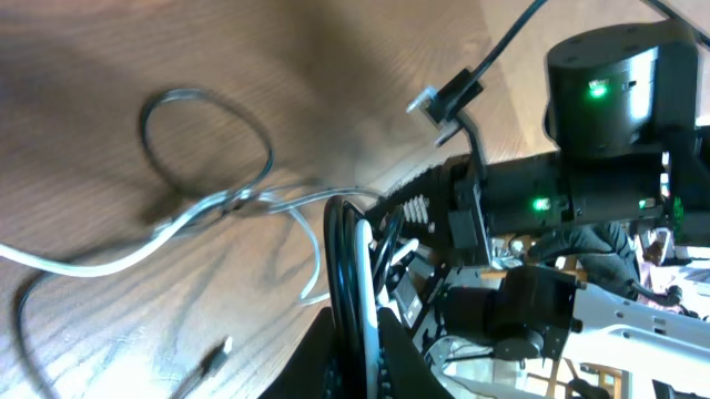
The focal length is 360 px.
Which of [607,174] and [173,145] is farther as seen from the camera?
[173,145]

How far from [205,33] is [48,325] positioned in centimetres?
22.9

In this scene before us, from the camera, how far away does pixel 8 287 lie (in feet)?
0.621

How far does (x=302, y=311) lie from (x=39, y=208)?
0.205m

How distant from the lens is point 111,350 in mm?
219

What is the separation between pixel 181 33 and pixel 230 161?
4.05 inches

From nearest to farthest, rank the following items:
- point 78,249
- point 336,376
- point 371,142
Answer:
point 336,376 < point 78,249 < point 371,142

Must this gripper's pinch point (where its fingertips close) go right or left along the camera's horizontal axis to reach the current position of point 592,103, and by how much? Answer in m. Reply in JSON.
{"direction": "right", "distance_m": 0.128}

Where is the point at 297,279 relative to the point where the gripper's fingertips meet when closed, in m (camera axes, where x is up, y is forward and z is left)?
(-0.039, 0.233, 0.054)

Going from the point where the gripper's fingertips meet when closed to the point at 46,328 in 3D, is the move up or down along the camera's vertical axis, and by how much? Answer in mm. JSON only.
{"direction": "down", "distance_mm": 38}

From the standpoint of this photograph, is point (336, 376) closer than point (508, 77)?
Yes

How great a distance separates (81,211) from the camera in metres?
0.216

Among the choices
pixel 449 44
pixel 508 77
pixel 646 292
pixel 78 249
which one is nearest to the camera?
pixel 78 249

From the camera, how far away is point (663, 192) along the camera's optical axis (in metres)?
0.217

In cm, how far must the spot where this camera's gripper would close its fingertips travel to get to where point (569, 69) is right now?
18.2

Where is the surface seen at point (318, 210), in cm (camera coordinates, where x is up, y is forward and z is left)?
(-1.0, 35.7, 3.8)

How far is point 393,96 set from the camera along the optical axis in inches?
18.68

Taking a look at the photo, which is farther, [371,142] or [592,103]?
[371,142]

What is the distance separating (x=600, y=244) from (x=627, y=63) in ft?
5.641

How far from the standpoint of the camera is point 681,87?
181 millimetres

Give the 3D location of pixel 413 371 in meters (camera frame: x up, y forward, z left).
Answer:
(-0.030, 0.062, -0.010)

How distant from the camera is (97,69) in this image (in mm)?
230

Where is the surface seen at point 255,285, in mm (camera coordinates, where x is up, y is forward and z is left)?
(-70, 297, 84)

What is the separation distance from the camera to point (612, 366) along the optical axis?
332 millimetres

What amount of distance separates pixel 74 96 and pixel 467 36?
2.129 feet

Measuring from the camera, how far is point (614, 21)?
2.135ft

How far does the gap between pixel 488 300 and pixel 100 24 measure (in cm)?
41.8
